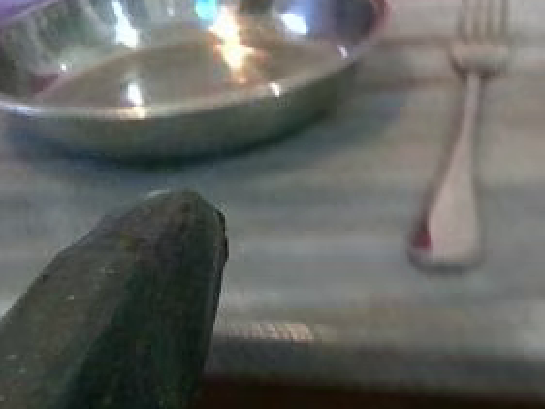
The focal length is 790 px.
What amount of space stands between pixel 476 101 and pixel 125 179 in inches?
4.87

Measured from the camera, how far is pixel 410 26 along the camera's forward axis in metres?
0.350

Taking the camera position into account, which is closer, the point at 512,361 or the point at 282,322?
the point at 512,361

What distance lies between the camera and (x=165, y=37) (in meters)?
0.342

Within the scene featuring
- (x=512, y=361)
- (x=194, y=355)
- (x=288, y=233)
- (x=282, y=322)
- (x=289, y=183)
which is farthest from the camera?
(x=289, y=183)

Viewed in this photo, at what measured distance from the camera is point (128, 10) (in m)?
0.346

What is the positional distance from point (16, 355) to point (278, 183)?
0.184 metres

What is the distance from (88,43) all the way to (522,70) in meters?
0.177

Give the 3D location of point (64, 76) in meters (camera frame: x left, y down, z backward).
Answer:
(0.080, -0.050, -0.323)

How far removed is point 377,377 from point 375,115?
120mm

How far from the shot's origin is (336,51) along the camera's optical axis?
0.315m

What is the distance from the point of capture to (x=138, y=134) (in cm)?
25.0

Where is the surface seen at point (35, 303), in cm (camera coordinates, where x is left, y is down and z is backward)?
(2.0, 0.9, -7.3)

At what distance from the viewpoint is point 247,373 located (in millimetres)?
196

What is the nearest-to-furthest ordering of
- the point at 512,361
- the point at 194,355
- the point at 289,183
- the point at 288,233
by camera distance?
the point at 194,355 < the point at 512,361 < the point at 288,233 < the point at 289,183

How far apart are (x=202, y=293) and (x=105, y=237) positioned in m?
0.016

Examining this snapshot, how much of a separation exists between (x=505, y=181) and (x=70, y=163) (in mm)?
143

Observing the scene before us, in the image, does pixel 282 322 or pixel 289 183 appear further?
pixel 289 183

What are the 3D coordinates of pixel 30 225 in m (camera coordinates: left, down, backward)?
(0.070, 0.006, -0.247)

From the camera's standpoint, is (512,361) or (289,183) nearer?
(512,361)

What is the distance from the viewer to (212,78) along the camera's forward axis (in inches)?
12.47

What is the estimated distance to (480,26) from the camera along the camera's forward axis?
34.5 cm

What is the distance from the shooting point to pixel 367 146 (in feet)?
0.857
